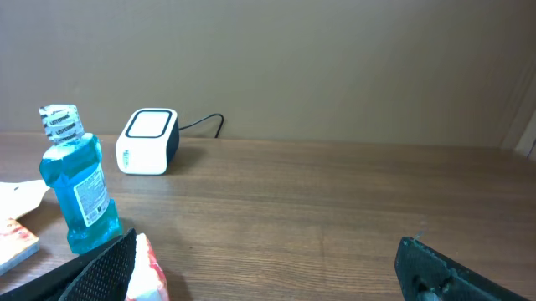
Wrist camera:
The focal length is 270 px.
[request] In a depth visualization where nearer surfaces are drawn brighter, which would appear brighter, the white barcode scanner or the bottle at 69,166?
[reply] the bottle
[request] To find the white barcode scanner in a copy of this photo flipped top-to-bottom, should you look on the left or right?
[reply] left
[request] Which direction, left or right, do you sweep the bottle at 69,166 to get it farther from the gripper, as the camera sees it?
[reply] left
